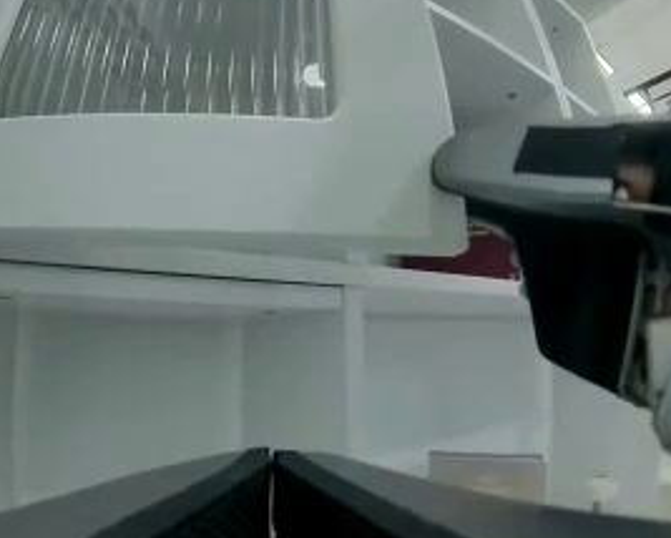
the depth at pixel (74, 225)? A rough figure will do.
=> roughly 5 in
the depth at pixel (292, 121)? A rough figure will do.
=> roughly 7 in
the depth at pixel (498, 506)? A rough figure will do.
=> roughly 3 in
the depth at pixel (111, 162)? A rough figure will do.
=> roughly 6 in
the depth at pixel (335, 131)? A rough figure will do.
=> roughly 7 in
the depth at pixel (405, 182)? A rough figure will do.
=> roughly 7 in
